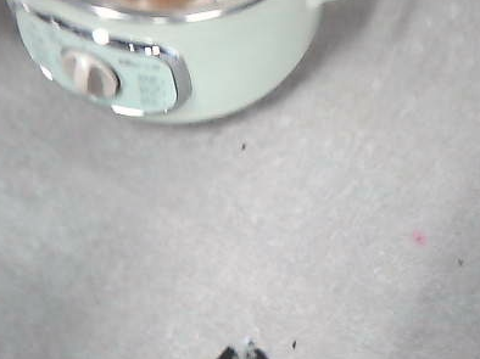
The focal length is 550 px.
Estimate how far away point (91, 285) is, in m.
0.417
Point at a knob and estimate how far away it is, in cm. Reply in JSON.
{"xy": [93, 76], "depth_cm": 36.0}
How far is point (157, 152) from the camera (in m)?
0.451
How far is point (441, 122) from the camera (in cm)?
47.3
